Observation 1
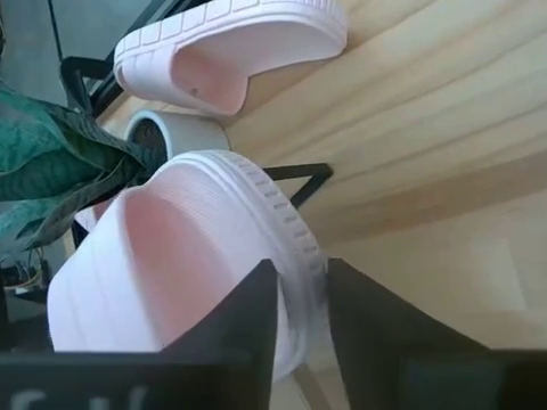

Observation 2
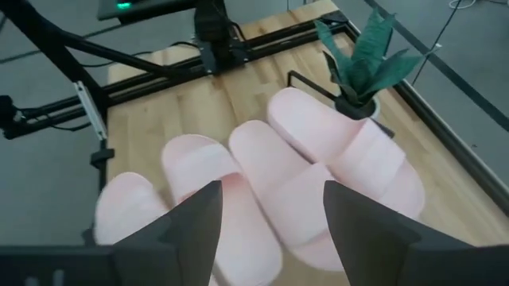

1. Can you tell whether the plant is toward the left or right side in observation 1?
left
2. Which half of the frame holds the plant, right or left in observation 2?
right
